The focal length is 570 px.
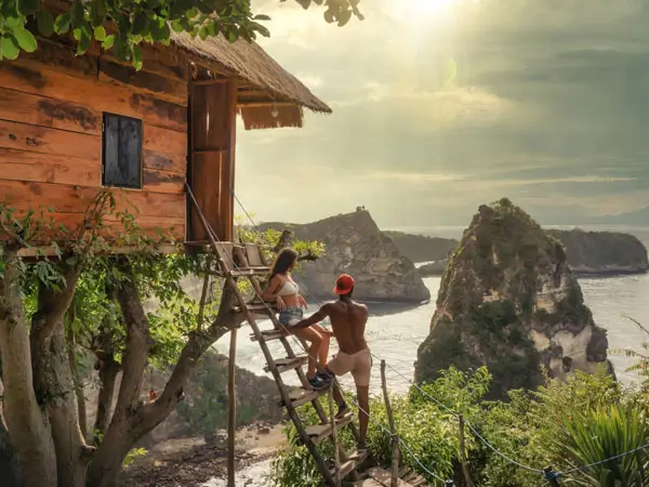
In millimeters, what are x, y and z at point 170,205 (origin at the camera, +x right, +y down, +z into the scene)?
(-2327, -580, 8674)

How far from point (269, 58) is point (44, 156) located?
511 centimetres

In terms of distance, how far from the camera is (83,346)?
10926 millimetres

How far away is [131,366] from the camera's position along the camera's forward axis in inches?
384

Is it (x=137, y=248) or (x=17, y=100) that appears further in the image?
(x=137, y=248)

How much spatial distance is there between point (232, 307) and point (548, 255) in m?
43.1

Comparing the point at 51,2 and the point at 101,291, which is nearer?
the point at 51,2

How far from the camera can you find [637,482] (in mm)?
6703

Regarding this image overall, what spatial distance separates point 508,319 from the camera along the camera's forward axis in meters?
44.1

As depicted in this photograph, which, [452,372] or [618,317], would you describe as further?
[618,317]

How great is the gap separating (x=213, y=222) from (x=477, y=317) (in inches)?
1481

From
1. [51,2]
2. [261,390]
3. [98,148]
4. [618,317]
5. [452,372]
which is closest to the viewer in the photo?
[51,2]

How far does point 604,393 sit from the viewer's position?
947 centimetres

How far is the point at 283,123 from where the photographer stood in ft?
37.6

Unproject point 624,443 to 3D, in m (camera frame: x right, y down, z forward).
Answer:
(3.60, 2.40, 6.86)

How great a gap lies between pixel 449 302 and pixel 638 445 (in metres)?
39.0

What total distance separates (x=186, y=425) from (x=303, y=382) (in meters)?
23.4

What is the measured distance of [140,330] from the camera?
9923 millimetres

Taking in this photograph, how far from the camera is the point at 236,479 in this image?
22.3 metres

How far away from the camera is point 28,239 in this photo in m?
6.74

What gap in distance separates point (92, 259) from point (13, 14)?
177 inches

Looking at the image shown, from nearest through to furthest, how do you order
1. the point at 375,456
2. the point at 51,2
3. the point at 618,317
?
1. the point at 51,2
2. the point at 375,456
3. the point at 618,317

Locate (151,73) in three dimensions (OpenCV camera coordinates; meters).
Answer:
(-2.49, -2.46, 8.31)
